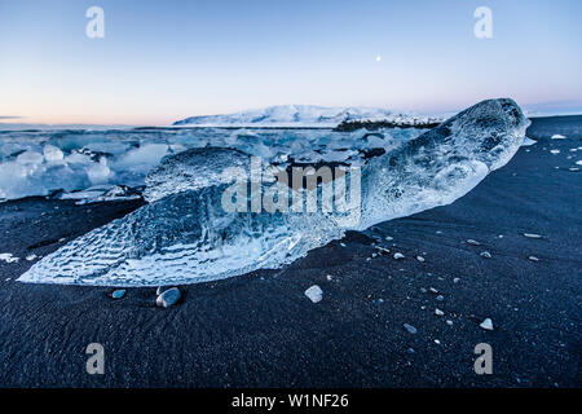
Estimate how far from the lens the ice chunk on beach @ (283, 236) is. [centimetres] 71.5
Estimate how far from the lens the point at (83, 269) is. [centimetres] 62.4
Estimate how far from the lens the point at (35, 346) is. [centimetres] 49.0
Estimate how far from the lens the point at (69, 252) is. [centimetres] 64.9
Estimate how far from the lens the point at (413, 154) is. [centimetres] 94.3
